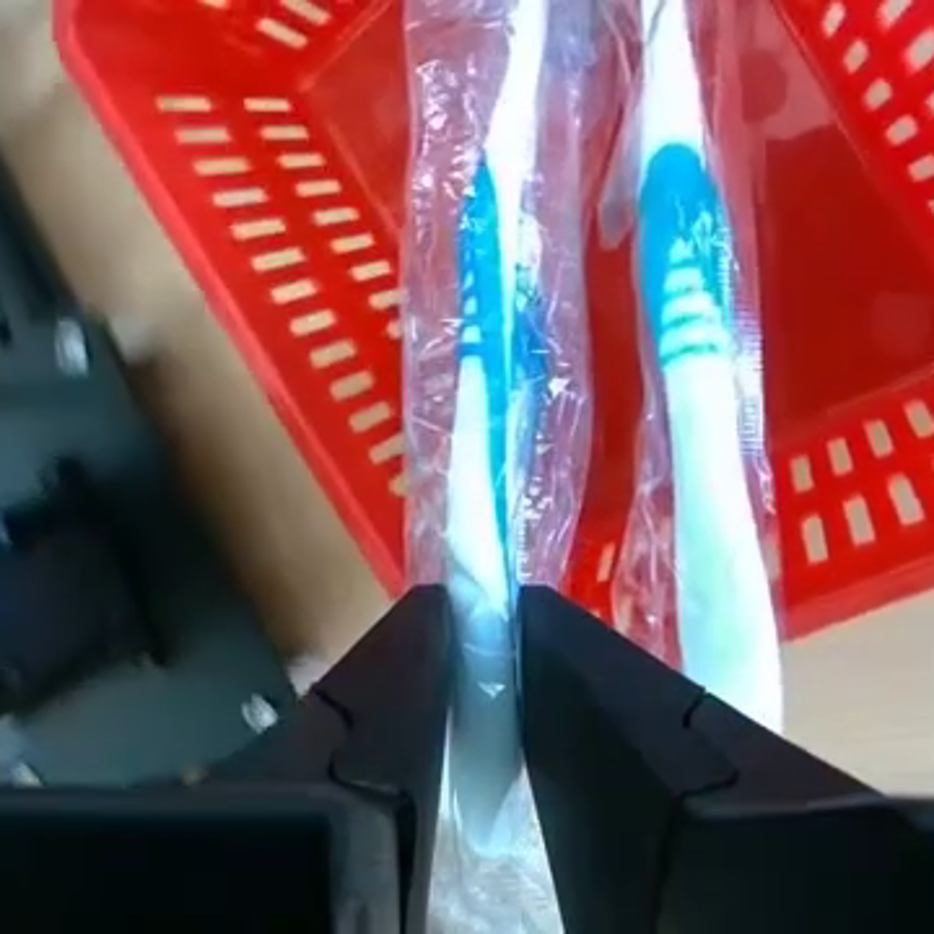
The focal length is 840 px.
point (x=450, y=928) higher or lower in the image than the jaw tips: lower
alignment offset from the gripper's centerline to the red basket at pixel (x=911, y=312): 3.3 in right, 1.2 in up
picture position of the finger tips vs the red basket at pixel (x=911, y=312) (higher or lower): lower
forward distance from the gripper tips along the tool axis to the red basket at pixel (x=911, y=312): 2.3 in
